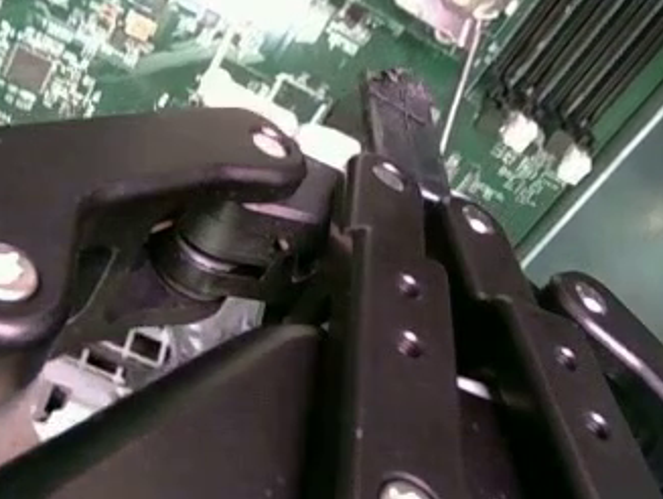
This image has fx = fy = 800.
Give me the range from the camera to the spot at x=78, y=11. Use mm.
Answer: 222 mm
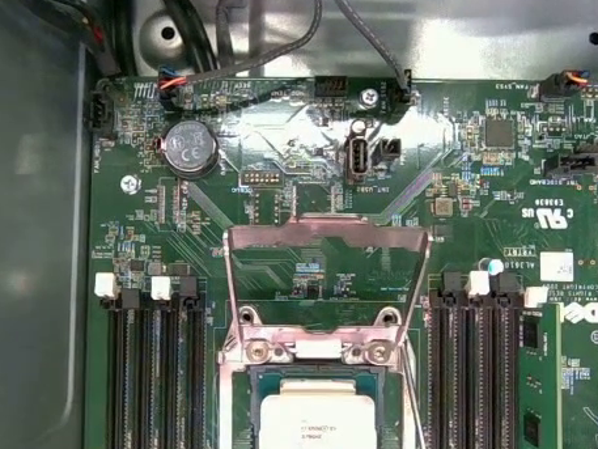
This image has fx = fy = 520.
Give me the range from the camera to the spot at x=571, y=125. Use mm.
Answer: 212 mm
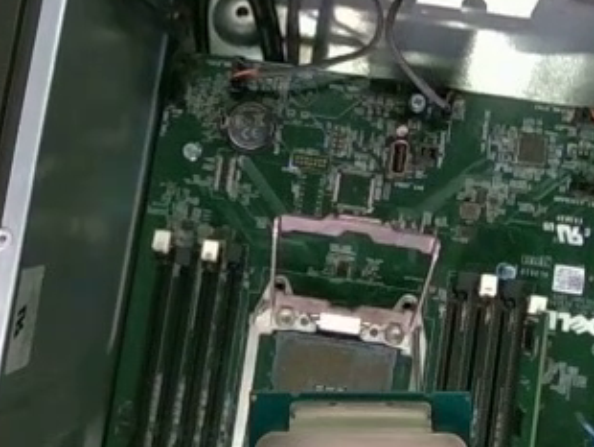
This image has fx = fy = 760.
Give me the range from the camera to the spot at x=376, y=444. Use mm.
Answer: 154 mm
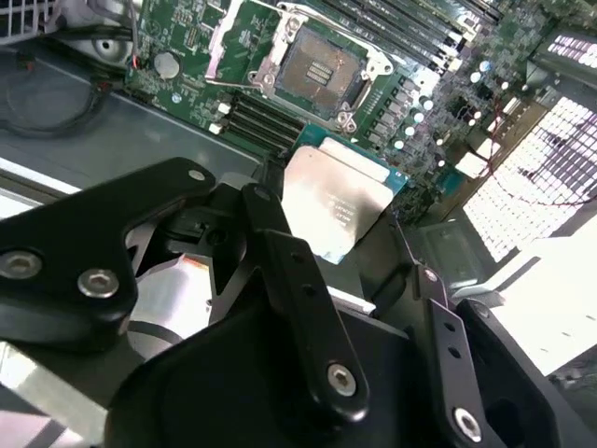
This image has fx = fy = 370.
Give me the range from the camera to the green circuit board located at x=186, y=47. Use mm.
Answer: 293 mm
